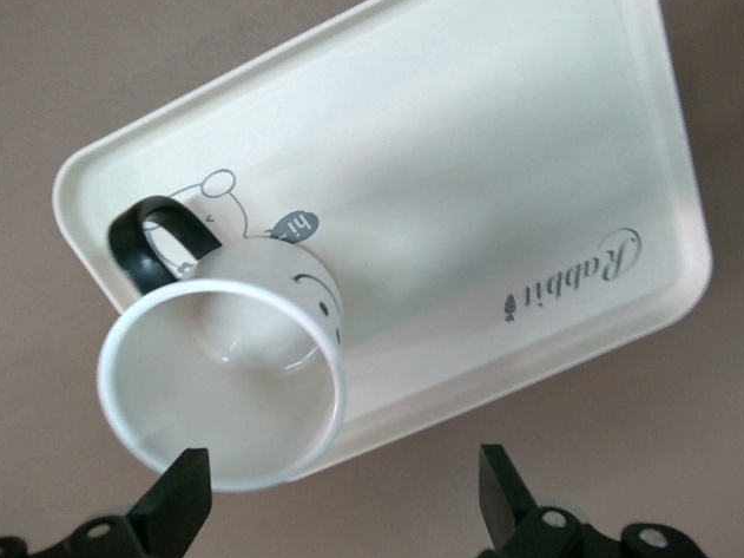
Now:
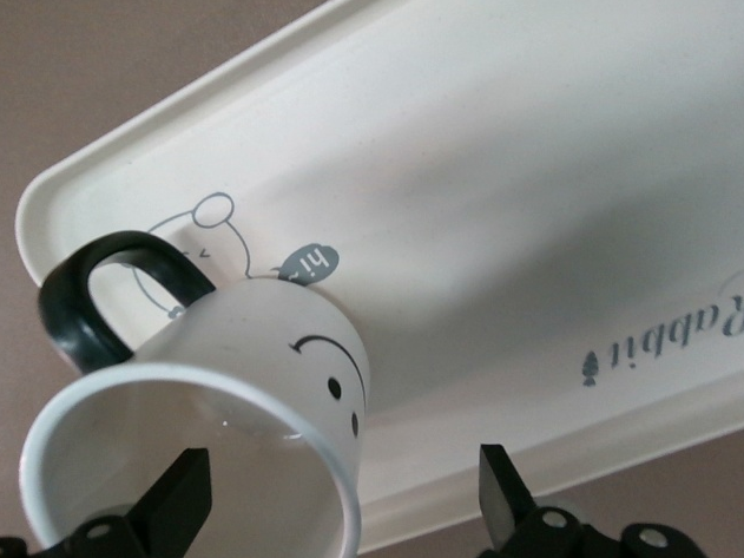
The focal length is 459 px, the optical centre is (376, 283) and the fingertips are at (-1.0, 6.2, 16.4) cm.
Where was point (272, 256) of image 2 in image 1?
[266, 220]
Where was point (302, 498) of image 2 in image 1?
[293, 410]
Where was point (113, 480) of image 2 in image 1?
[159, 393]
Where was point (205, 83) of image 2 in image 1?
[217, 83]
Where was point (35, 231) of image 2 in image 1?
[68, 198]
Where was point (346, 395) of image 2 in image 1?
[331, 316]
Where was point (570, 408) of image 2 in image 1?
[496, 339]
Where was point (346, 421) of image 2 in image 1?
[332, 332]
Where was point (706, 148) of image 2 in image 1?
[585, 141]
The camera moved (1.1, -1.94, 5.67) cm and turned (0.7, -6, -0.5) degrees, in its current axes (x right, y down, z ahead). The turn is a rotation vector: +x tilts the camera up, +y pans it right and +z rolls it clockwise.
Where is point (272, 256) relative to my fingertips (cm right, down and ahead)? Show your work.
In image 1: (266, 220)
Lens distortion: small
Corrected for the turn = (266, 220) rotated by (-0.7, 6, 0.5) degrees = (316, 226)
Disparity in x = 316 - 272 = 44 px
Pixels from centre = 316 - 376 = -60 px
Depth = (focal length × move right - pixels from centre × move ahead) / disparity = (459 × 1.1 - (-60) × 5.67) / 44 = (504.9 - (-340.2)) / 44 = 845.1 / 44 = 19.2 cm
Right of the camera = (x - centre x) × depth / focal length = (272 - 376) × 19.2 / 459 = -4.4 cm
Down from the camera = (y - centre y) × depth / focal length = (256 - 283) × 19.2 / 459 = -1.1 cm
From the fingertips = (right, down, depth) - fingertips = (-4.4, -1.1, 19.2) - (-1.0, 6.2, 16.4) = (-3.4, -7.3, 2.8) cm
Between the fingers? no
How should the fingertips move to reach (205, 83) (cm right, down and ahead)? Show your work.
In image 1: (217, 83)
Lens distortion: small
Corrected for the turn = (217, 83) rotated by (-0.7, 6, 0.5) degrees = (271, 94)
Disparity in x = 271 - 205 = 66 px
Pixels from centre = 271 - 376 = -105 px
Depth = (focal length × move right - pixels from centre × move ahead) / disparity = (459 × 1.1 - (-105) × 5.67) / 66 = (504.9 - (-595.35)) / 66 = 1100.25 / 66 = 16.7 cm
Right of the camera = (x - centre x) × depth / focal length = (205 - 376) × 16.7 / 459 = -6.2 cm
Down from the camera = (y - centre y) × depth / focal length = (83 - 283) × 16.7 / 459 = -7.3 cm
From the fingertips = (right, down, depth) - fingertips = (-6.2, -7.3, 16.7) - (-1.0, 6.2, 16.4) = (-5.2, -13.5, 0.3) cm
Between the fingers? no
